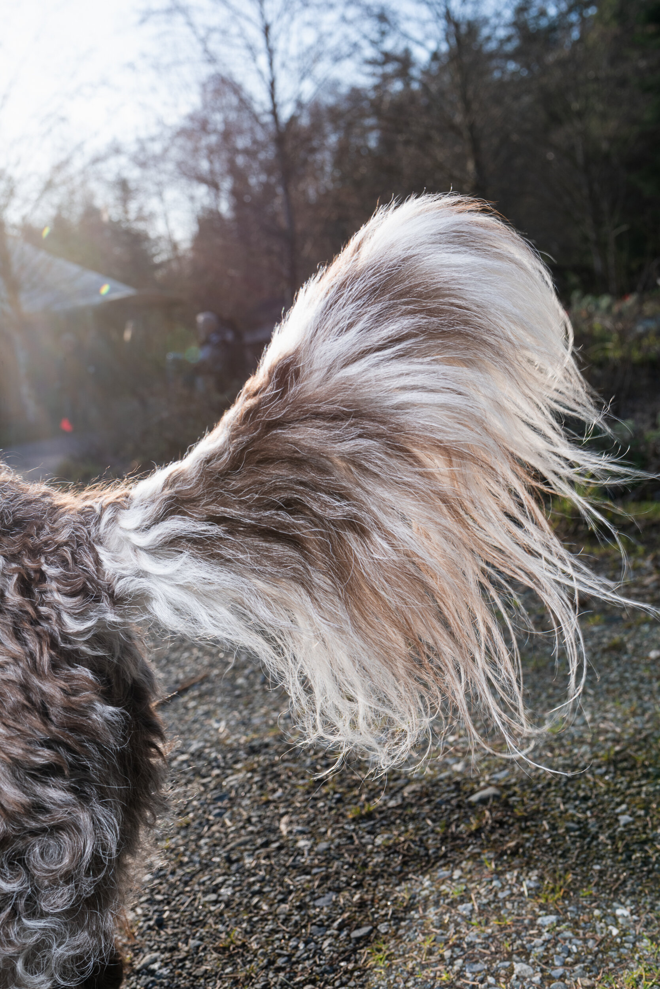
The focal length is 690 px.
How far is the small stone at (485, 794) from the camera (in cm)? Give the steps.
Opposite edges: (466, 801), (499, 790)
True size: about 12.6 cm
Size in pixels = sqrt((499 - 466)^2 + (801 - 790)^2) = 35 px
Distance from the camera = focal length * true size / size in pixels = 690 * 12.6 / 35 = 248.4 cm
